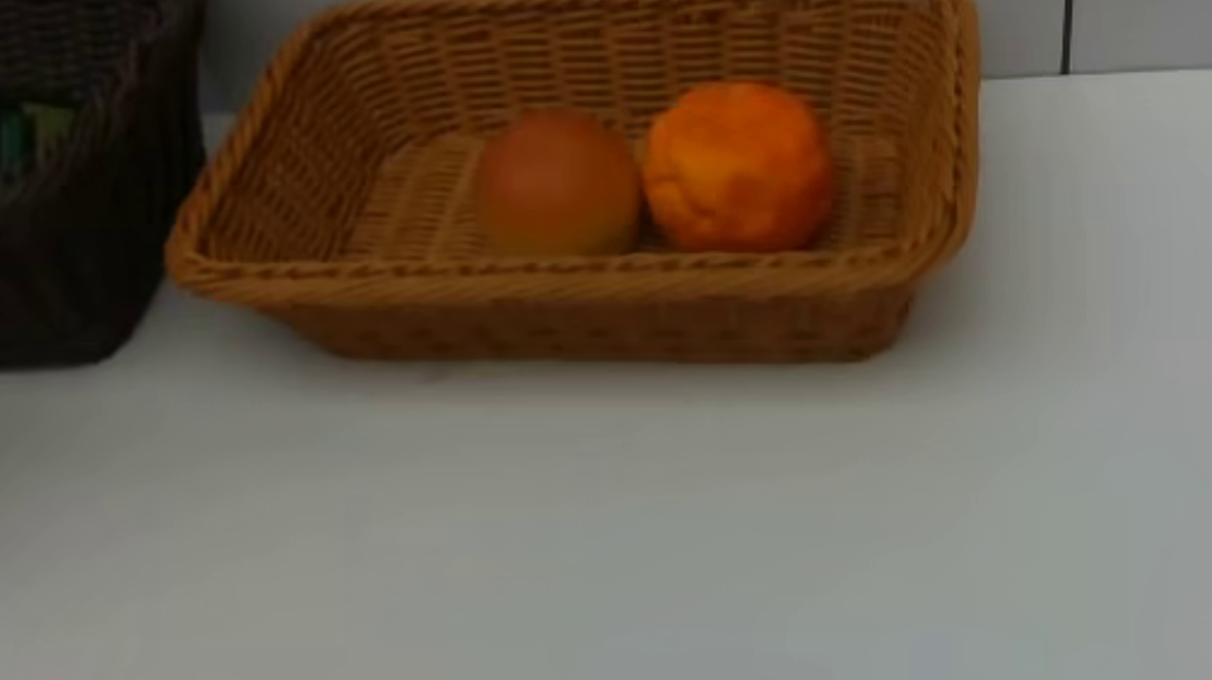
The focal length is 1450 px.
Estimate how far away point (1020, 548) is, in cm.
48.1
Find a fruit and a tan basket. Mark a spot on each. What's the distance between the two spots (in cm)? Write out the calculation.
Fruit: at (740, 167), depth ≈ 53.7 cm
Tan basket: at (328, 220), depth ≈ 62.1 cm
Offset across the image ≈ 17.6 cm
Depth offset = 62.1 - 53.7 = 8.4 cm
Straight-line distance = √(offset across the image² + depth offset²) = √(17.6² + 8.4²) = 19.5 cm
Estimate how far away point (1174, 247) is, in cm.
58.0
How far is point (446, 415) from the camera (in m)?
0.552
